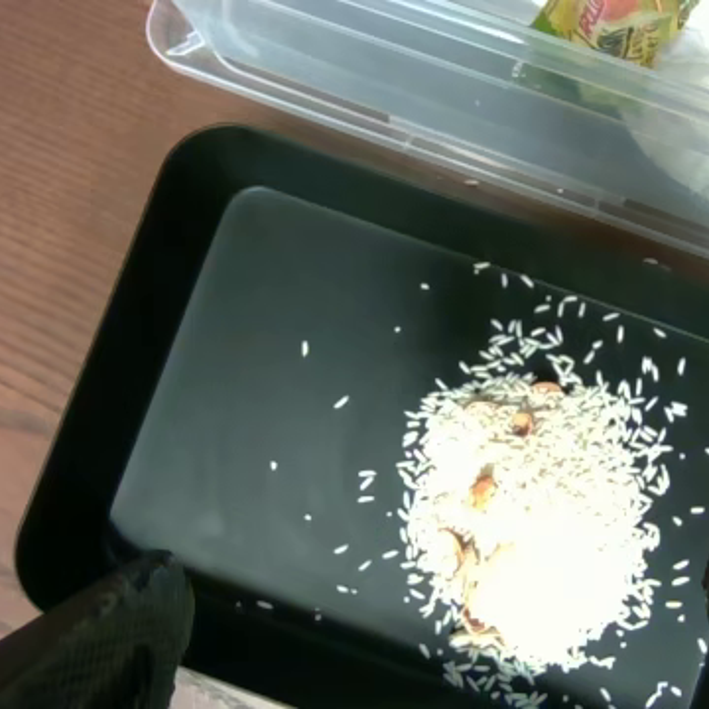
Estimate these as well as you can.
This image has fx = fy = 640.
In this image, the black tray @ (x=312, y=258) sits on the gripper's left.
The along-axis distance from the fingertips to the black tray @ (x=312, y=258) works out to 18.7 cm.
